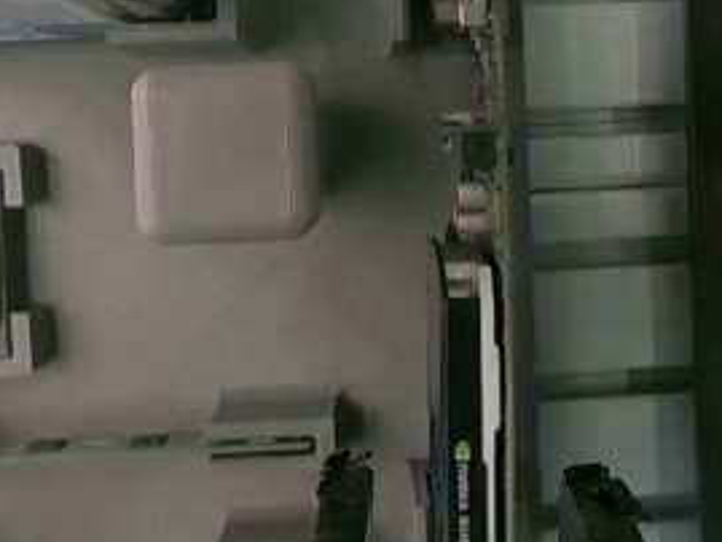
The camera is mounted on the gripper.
Say the depth of the gpu at (473, 250). I need it in cm. No need to be exact. Number only.
24
Next, the distance between the spot at pixel (63, 444) and the gpu at (473, 250). I need it in cm. No need to be exact. Number only.
14
Find how much deeper the spot at pixel (63, 444) is than the spot at pixel (183, 130) in this image. I need it in cm. No need to be exact. Number only.
14
